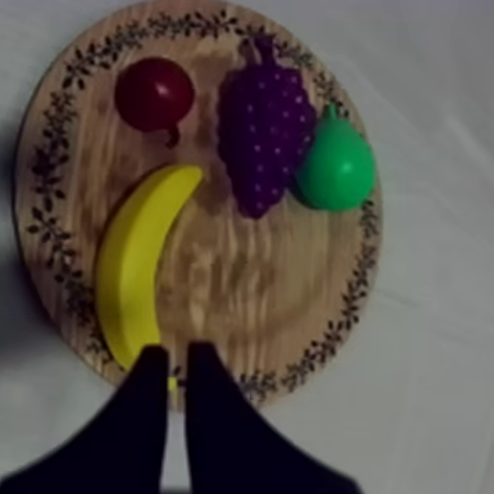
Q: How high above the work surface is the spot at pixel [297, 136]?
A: 4.4 centimetres
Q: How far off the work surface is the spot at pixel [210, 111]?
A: 0.0 centimetres
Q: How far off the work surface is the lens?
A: 32.7 centimetres
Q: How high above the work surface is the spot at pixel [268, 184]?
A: 3.0 centimetres
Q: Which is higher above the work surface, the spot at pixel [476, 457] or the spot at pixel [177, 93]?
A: the spot at pixel [177, 93]
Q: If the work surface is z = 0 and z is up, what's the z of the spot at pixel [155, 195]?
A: 3.4 centimetres
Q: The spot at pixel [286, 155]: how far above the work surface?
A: 4.1 centimetres
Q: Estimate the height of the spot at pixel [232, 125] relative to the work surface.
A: 1.9 centimetres
